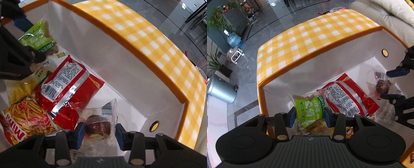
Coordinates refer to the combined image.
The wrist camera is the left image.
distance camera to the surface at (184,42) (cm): 141.3
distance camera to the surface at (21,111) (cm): 15.0
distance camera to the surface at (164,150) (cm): 6.1
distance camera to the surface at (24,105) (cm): 15.7
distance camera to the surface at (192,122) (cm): 28.0
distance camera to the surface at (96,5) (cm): 38.2
